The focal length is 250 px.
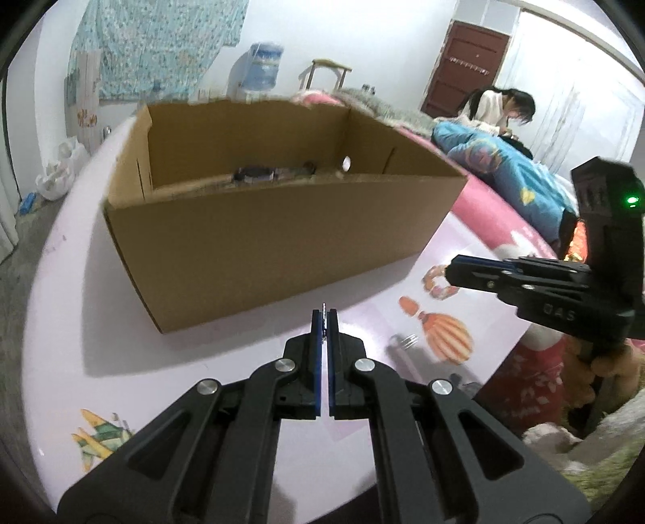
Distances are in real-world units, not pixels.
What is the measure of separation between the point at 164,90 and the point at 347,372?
6.798 feet

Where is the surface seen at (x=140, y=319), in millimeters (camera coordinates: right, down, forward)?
(-143, 48, 150)

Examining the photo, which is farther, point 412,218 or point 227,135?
point 227,135

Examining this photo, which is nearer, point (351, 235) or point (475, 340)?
point (351, 235)

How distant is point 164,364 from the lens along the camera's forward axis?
13.5 centimetres

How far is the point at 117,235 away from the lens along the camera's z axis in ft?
0.276

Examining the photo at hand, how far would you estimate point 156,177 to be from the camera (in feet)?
0.816

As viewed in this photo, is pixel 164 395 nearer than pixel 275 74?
Yes

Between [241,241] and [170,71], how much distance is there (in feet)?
6.504

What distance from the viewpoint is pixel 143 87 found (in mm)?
1092

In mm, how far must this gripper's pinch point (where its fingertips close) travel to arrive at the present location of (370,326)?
88

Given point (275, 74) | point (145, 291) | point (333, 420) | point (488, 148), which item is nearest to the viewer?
point (145, 291)

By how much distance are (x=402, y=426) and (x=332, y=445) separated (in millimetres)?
114

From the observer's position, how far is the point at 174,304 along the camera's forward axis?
136 millimetres

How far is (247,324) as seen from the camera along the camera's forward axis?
0.178 meters

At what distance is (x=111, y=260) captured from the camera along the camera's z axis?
0.172 metres

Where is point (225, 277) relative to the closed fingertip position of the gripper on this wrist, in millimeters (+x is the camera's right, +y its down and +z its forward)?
(-61, -22, 14)

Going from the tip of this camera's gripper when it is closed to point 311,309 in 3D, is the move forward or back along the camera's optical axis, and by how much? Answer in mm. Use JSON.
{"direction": "forward", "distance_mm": 72}

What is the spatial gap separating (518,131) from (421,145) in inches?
73.88

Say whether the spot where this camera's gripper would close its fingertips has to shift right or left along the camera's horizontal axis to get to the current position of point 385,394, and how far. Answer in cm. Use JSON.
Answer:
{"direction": "right", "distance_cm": 1.8}

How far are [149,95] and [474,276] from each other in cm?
206.3

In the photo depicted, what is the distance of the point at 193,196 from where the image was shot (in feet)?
0.309

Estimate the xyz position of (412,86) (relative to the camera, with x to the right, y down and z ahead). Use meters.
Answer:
(1.058, -2.058, 2.338)

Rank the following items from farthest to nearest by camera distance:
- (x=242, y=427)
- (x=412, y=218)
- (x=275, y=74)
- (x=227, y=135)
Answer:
1. (x=275, y=74)
2. (x=227, y=135)
3. (x=412, y=218)
4. (x=242, y=427)

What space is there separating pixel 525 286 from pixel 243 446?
151 mm

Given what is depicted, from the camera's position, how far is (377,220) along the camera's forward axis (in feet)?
0.604

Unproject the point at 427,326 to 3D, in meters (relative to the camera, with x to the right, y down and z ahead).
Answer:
(0.098, 0.066, 0.218)
